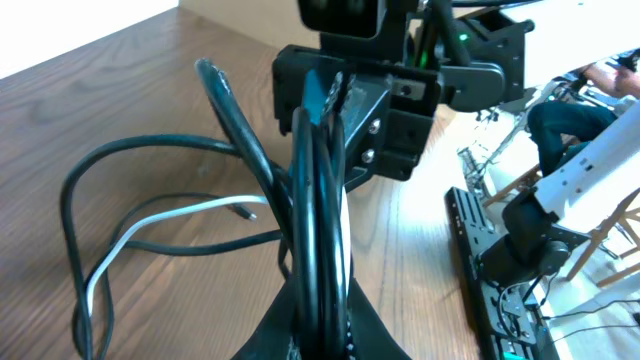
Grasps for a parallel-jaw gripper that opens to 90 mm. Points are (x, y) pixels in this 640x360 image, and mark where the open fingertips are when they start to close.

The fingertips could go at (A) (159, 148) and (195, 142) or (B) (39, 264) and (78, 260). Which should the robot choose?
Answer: A

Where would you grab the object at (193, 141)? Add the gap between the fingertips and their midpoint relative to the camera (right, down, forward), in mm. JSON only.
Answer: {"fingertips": [[52, 196], [85, 195]], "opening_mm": 30, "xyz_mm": [-286, 17, 362]}

